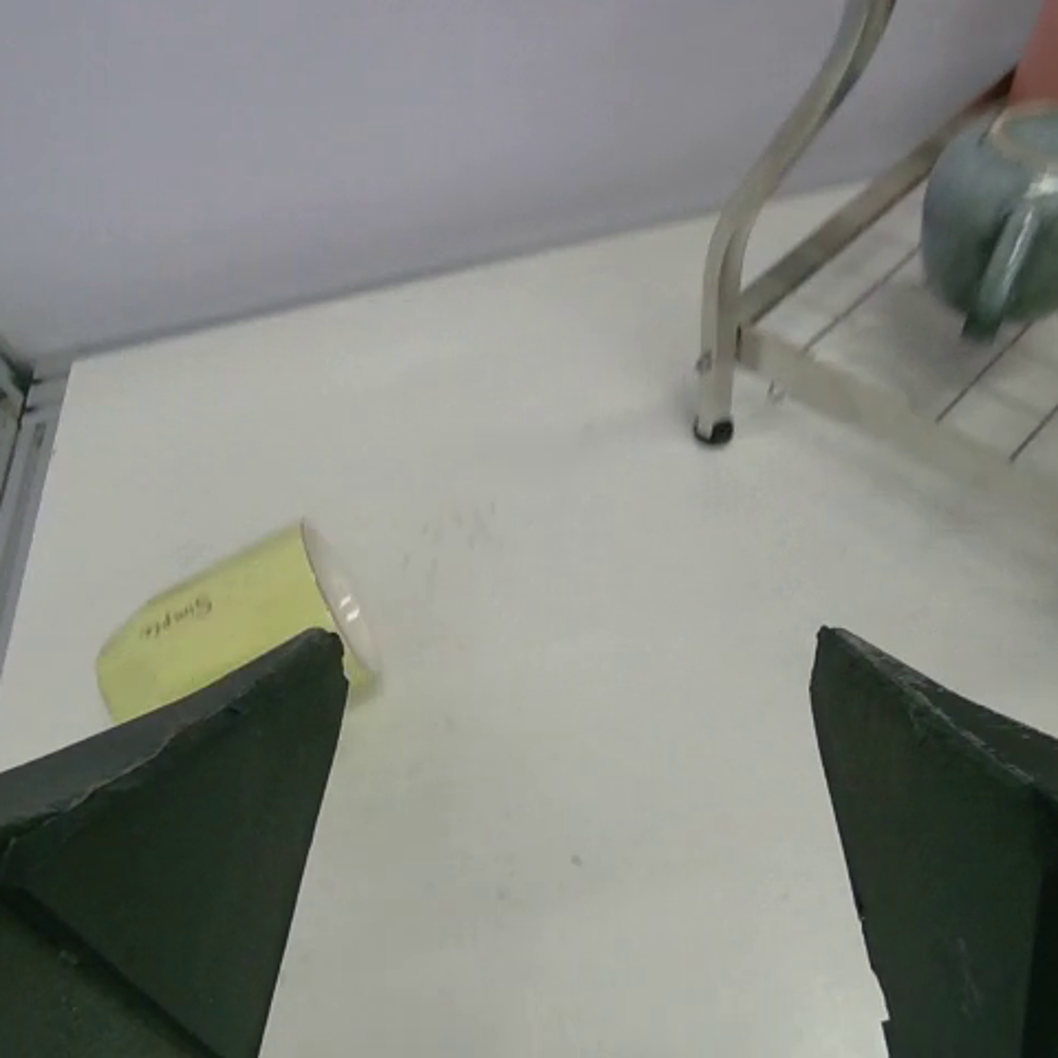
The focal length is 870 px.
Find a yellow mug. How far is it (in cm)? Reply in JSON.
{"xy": [278, 589], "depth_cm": 38.4}
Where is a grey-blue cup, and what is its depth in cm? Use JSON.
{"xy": [1028, 199], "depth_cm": 40.8}
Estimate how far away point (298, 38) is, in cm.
51.6
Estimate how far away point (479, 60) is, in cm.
54.8
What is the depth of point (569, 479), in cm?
50.4
